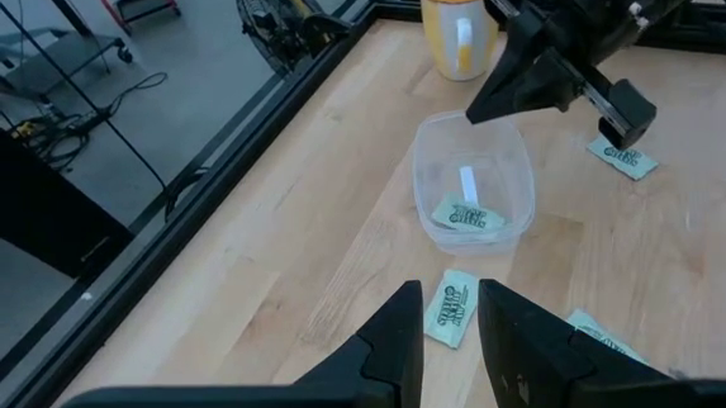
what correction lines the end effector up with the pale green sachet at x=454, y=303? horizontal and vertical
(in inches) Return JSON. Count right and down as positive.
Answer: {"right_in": 1.0, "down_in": 4.6}
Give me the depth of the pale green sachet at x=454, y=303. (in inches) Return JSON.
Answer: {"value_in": 12.8}
